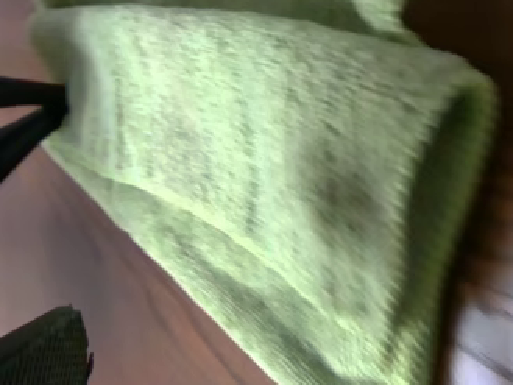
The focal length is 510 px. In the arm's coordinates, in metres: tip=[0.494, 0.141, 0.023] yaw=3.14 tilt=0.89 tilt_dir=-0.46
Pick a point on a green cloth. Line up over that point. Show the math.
Green cloth: at (268, 64)
Going straight down, the gripper lands at: (382, 318)
Gap right in the image ≈ -0.036 m
Gap up in the image ≈ 0.057 m
Image right, in the arm's axes = (cos(yaw), sin(yaw)) = (cos(3.14), sin(3.14)) = (-1.000, 0.002)
Image up, in the arm's axes = (-sin(yaw), cos(yaw)) = (-0.002, -1.000)
Move = gap right · image right + gap up · image up = -0.036 · (-1.000, 0.002) + 0.057 · (-0.002, -1.000) = (0.036, -0.057) m
Target = tip + move = (0.494, 0.141) + (0.036, -0.057) = (0.530, 0.084) m
Distance to move = √(0.036² + (-0.057)²) = 0.067 m
Lined up before moving (within 0.02 m)? 0.067 ≥ 0.02, so no
